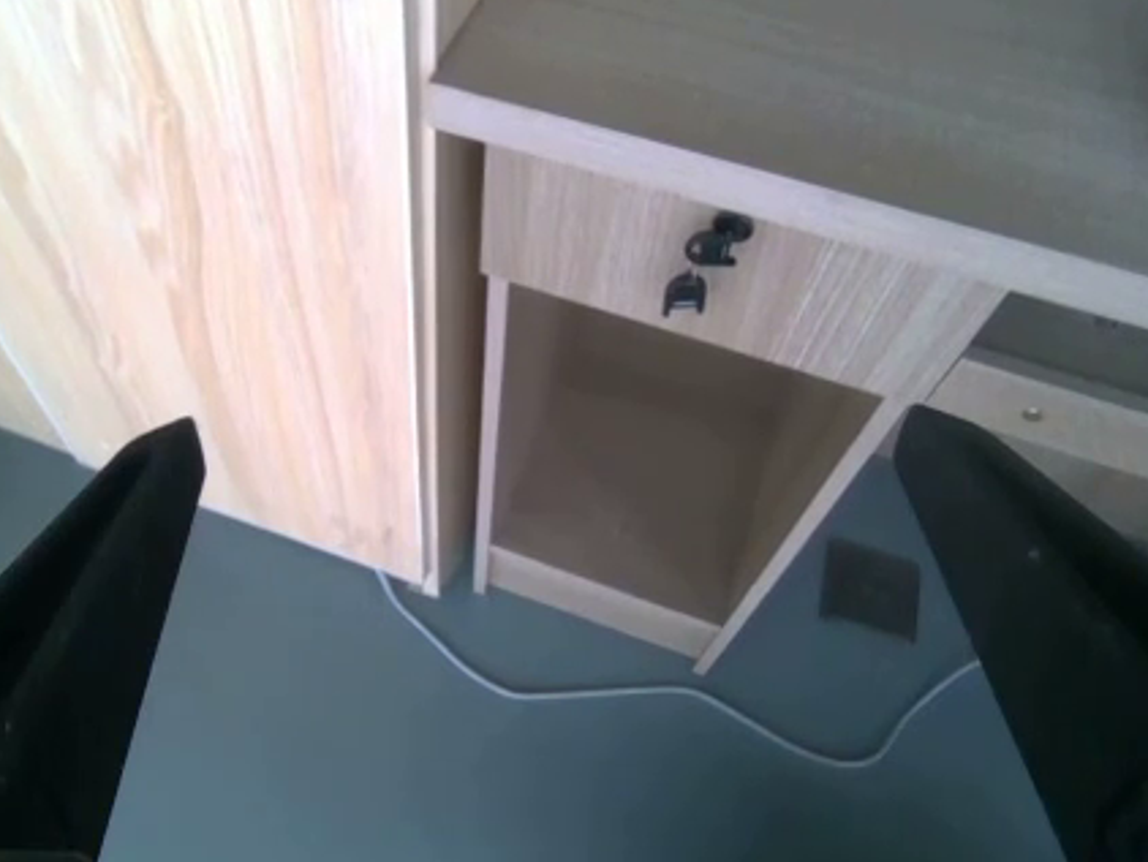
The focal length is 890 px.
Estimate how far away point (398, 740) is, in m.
0.975
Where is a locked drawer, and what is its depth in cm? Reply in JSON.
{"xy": [847, 314], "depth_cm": 50.9}
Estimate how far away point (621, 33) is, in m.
0.490
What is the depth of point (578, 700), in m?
1.006
